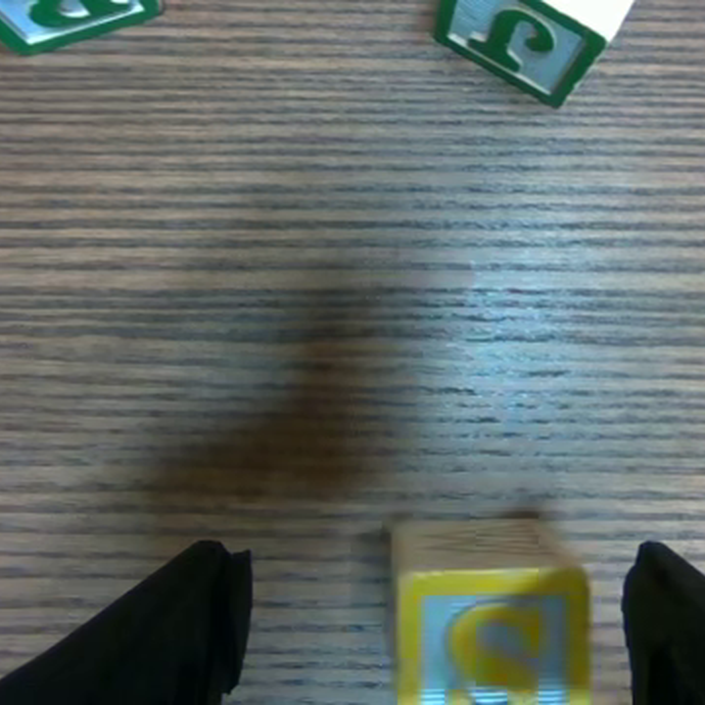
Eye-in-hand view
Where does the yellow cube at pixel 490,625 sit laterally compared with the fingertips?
0.012 m right
